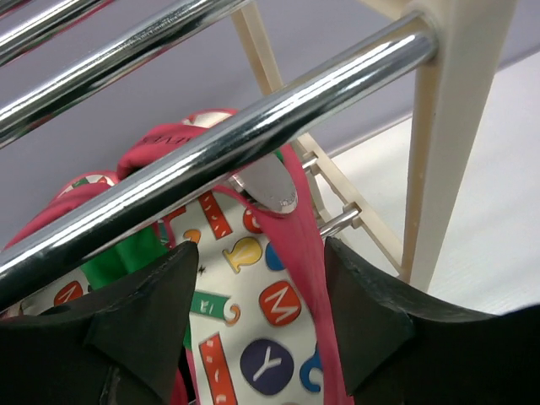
In which lateral direction, left or right, does the chrome rod located at (413,35) sit relative to the gripper? Reply in plain English.
Relative to the gripper, the chrome rod located at (413,35) is on the right.
Would you say the red-strapped printed flip-flop located at (263,343) is less than 7 cm from the gripper's fingertips? Return a boolean.
true
